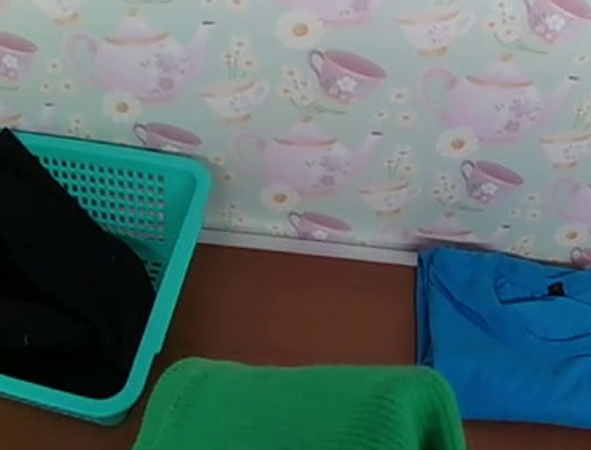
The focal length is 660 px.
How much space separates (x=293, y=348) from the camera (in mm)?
607

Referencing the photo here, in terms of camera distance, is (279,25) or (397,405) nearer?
(397,405)

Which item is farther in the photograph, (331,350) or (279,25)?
(331,350)

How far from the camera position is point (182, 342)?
1.972 ft

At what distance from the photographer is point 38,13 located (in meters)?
0.534

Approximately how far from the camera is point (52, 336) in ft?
1.771

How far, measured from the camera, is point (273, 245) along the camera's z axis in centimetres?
69.4

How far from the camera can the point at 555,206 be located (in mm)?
654

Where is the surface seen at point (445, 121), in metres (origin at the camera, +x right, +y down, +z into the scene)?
(0.136, -0.096, 0.594)

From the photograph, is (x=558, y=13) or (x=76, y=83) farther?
(x=76, y=83)

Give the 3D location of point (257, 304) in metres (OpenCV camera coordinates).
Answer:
(-0.037, 0.076, 0.636)

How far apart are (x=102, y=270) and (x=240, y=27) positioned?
0.815 feet

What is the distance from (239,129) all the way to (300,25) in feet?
0.411

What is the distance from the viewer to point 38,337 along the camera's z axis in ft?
1.754

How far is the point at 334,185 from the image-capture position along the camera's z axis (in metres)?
0.661

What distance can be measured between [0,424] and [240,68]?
1.245 feet

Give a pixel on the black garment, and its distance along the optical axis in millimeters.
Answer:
(0, 261), 603 millimeters

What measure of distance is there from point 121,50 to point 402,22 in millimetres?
246

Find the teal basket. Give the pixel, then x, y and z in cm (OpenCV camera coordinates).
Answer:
(149, 198), at (-14.2, -2.7, 63.1)
